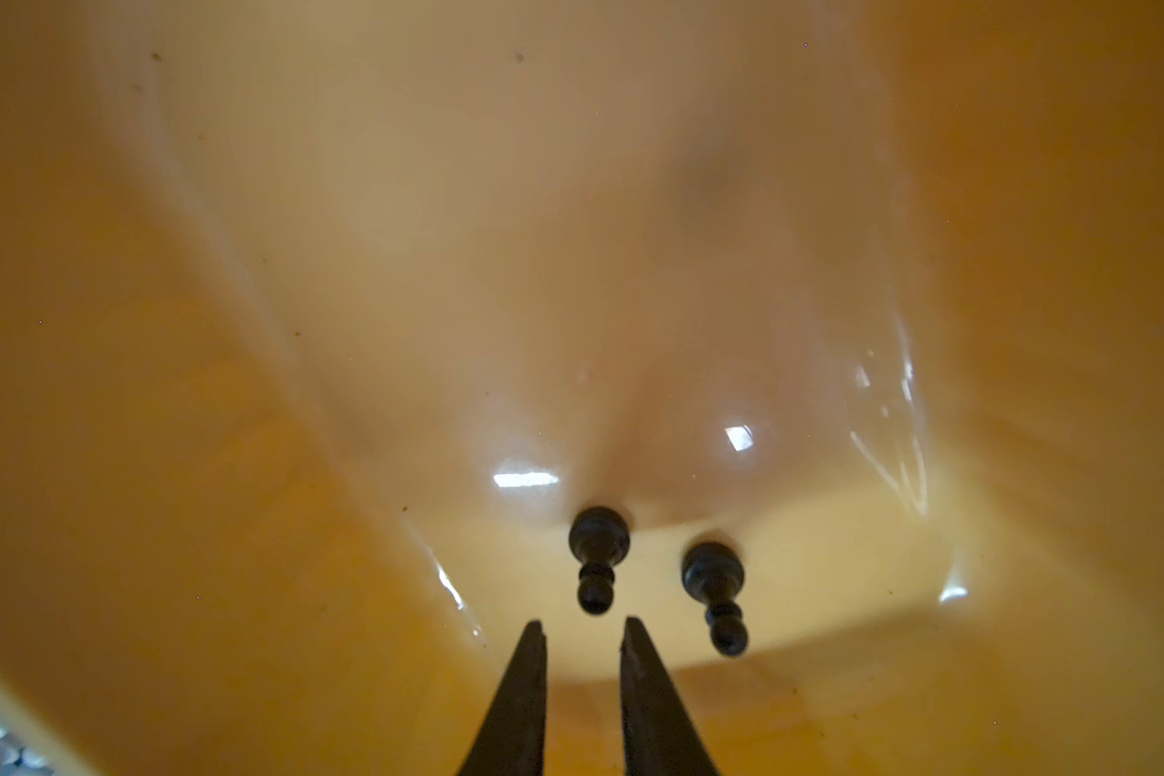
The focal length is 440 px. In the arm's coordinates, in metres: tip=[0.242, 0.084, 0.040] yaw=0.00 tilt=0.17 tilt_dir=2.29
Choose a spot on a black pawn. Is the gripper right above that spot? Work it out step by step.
Black pawn: pixel (713, 576)
Going straight down, the gripper lands at: (583, 559)
Gap right in the picture ≈ 0.033 m
Gap up in the picture ≈ 0.003 m
Picture right, in the arm's axes = (cos(yaw), sin(yaw)) = (cos(0.00), sin(0.00)) = (1.000, 0.000)
Picture up, in the arm's axes = (-sin(yaw), cos(yaw)) = (0.000, 1.000)
Move = gap right × picture right + gap up × picture up = 0.033 × (1.000, 0.000) + 0.003 × (0.000, 1.000) = (0.033, 0.003) m
Goal = tip + move = (0.242, 0.084) + (0.033, 0.003) = (0.275, 0.087) m
Length of the move = √(0.033² + 0.003²) = 0.033 m
Lined up (within 0.02 m)? 0.033 ≥ 0.02, so no
